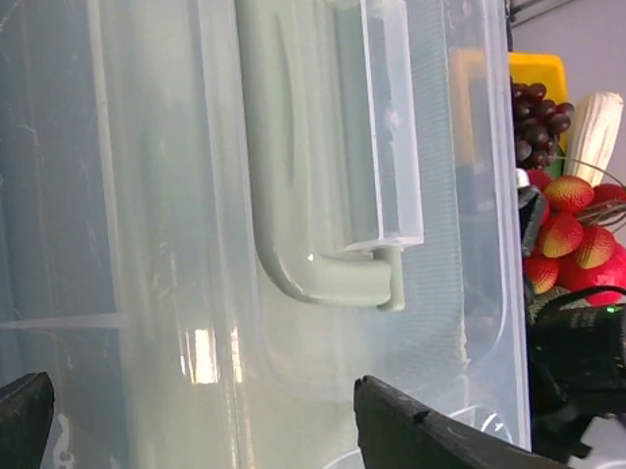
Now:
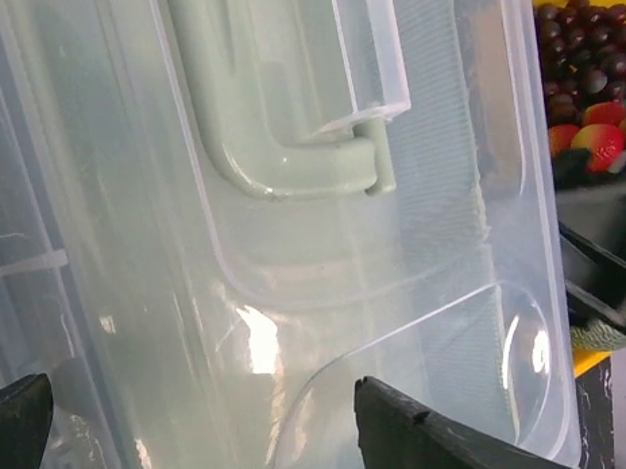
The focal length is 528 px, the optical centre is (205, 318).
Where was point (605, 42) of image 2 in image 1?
[527, 115]
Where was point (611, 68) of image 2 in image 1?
[534, 139]
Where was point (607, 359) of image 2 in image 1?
hidden
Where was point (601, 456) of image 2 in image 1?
out of view
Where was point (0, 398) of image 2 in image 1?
on the gripper
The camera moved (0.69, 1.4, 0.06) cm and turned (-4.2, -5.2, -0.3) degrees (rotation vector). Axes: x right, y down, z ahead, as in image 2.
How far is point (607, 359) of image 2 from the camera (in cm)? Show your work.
Same point in image 1: hidden, so can't triangulate
Depth by eye ≈ 67.1 cm
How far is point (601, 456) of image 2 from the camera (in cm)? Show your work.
Same point in image 1: out of view, so can't triangulate
Depth by eye ≈ 67.4 cm
